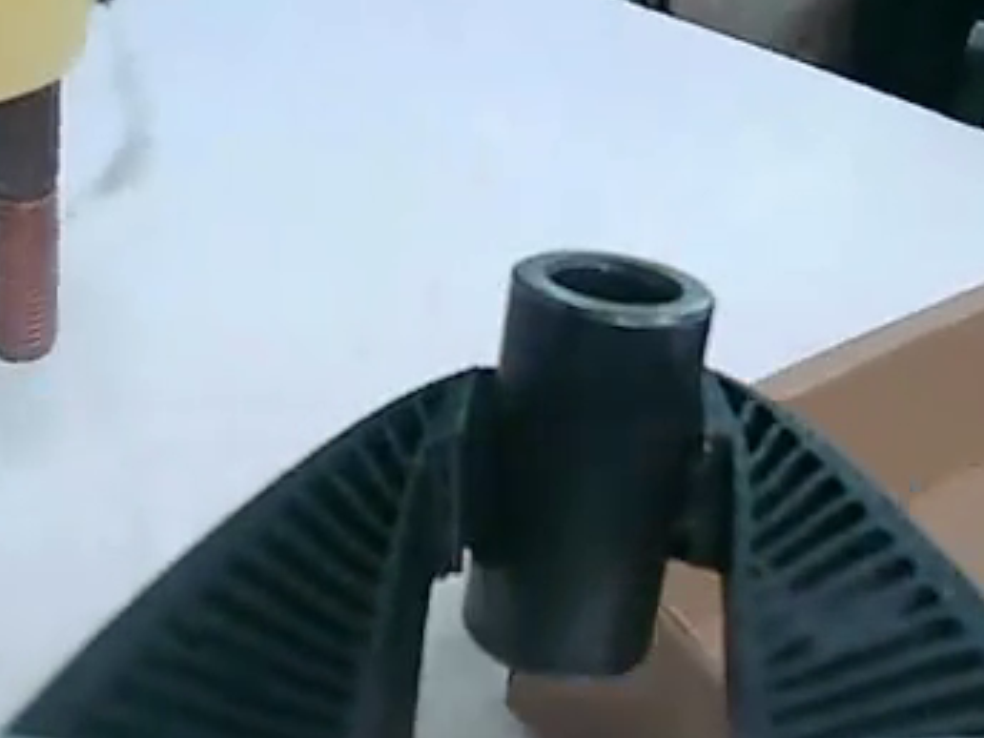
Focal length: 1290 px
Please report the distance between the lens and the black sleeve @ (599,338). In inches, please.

About 4.5 inches.

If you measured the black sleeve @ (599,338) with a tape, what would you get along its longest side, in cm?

About 4.0 centimetres.

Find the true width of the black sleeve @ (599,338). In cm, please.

About 1.8 centimetres.

